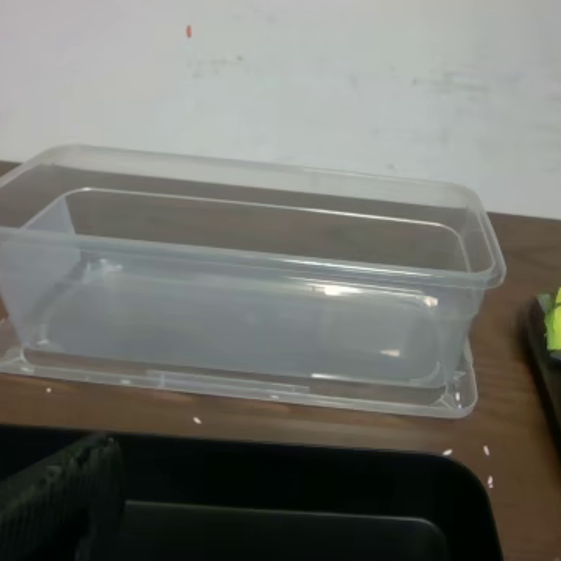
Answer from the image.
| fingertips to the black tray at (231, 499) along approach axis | 0.11m |
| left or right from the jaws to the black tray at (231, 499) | left |
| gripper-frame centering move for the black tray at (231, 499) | left: 0.06m, down: 0.14m |
